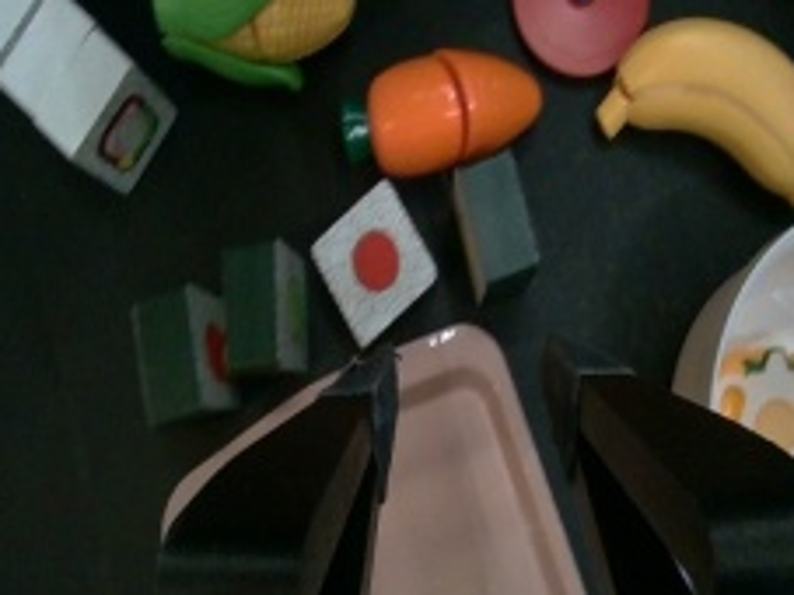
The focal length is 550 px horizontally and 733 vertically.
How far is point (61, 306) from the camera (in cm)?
24.0
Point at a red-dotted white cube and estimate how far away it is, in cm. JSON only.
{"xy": [372, 260], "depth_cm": 21.7}
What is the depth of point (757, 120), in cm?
21.5
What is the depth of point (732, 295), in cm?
18.6
